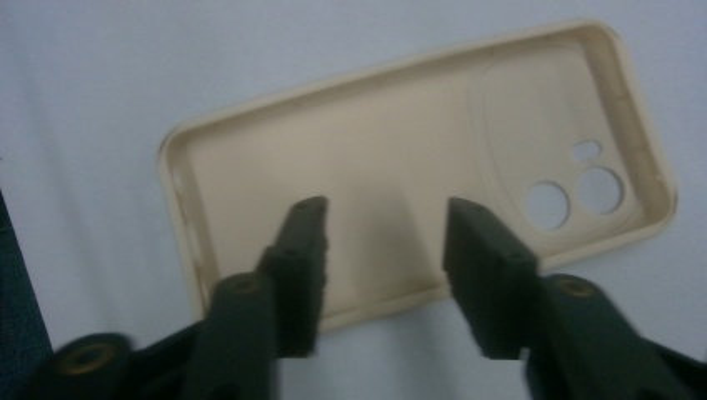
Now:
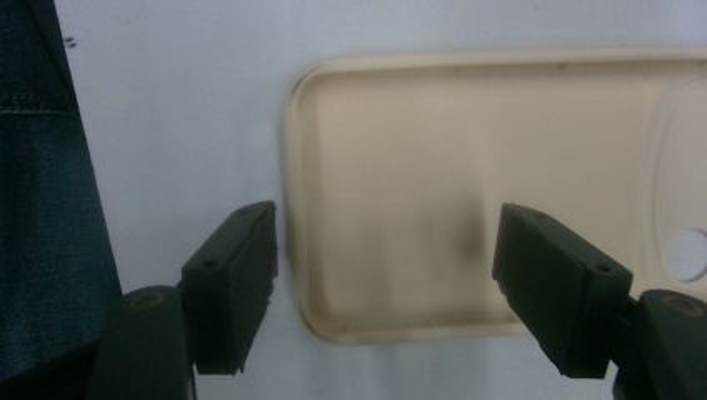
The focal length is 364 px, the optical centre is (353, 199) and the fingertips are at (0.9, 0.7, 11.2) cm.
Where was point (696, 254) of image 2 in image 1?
[553, 204]
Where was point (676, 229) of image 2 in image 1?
[525, 186]
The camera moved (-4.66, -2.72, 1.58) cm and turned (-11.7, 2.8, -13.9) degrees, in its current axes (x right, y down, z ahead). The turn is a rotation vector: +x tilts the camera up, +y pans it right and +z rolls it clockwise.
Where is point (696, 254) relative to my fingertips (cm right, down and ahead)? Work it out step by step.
In image 1: (553, 204)
Lens distortion: small
Corrected for the turn = (553, 204) rotated by (11.7, -2.8, 13.9) degrees = (533, 176)
Parallax in x = 533 - 696 = -163 px
Pixels from centre = 533 - 353 = 180 px
Depth = (focal length * move right - pixels from centre * move ahead) / parallax = (364 * (-4.66) - 180 * 1.58) / (-163) = (-1696.24 - 284.4) / (-163) = -1980.64 / (-163) = 12.2 cm
Right of the camera = (x - centre x) * depth / focal length = (696 - 353) * 12.2 / 364 = 11.5 cm
Down from the camera = (y - centre y) * depth / focal length = (254 - 199) * 12.2 / 364 = 1.8 cm
From the fingertips = (right, down, depth) - fingertips = (11.5, 1.8, 12.2) - (0.9, 0.7, 11.2) = (10.6, 1.1, 1.0) cm
Is that point where the fingertips would close? no
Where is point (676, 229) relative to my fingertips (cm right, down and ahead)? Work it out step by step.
In image 1: (525, 186)
Lens distortion: small
Corrected for the turn = (525, 186) rotated by (11.7, -2.8, 13.9) degrees = (514, 152)
Parallax in x = 514 - 676 = -162 px
Pixels from centre = 514 - 353 = 161 px
Depth = (focal length * move right - pixels from centre * move ahead) / parallax = (364 * (-4.66) - 161 * 1.58) / (-162) = (-1696.24 - 254.38) / (-162) = -1950.62 / (-162) = 12.0 cm
Right of the camera ~ 10.8 cm
Down from the camera ~ 1.0 cm
From the fingertips = (right, down, depth) - fingertips = (10.8, 1.0, 12.0) - (0.9, 0.7, 11.2) = (9.9, 0.3, 0.8) cm
Is that point where the fingertips would close? no
